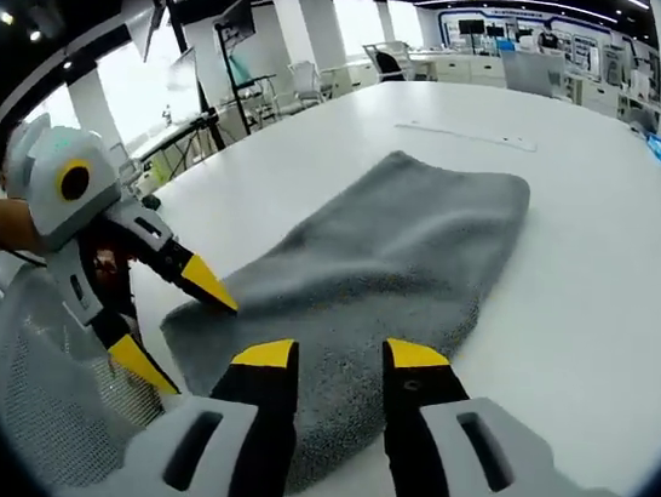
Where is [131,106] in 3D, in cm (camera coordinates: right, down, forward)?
(-335.6, -226.4, 275.9)

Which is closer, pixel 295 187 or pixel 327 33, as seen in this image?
pixel 295 187

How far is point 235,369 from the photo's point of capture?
0.256 feet

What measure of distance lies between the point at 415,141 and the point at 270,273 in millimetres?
344

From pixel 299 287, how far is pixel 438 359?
0.133 m

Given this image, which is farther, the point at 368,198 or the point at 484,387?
the point at 368,198

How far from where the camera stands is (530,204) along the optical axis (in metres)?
0.226

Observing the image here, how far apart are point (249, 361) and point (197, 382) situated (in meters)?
0.122

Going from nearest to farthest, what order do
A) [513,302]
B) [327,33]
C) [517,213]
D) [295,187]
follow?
[513,302]
[517,213]
[295,187]
[327,33]

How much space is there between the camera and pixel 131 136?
299.1 cm

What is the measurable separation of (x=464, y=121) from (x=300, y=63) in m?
3.380

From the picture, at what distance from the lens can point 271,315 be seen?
0.194 m

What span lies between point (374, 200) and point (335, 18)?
502.7cm

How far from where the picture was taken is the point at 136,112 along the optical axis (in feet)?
9.401

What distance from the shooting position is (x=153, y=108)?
3.045 m

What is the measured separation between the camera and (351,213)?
0.902 ft

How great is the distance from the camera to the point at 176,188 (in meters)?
0.553

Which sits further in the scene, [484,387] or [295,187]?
[295,187]

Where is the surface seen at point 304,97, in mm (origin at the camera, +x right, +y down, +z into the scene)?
(-354, -1988, 2947)

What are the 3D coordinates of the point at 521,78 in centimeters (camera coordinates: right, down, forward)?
(164.0, -141.0, 134.0)

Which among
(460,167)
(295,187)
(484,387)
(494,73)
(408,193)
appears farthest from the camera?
(494,73)

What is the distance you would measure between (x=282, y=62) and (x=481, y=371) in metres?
5.312

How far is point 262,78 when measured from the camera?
157.6 centimetres
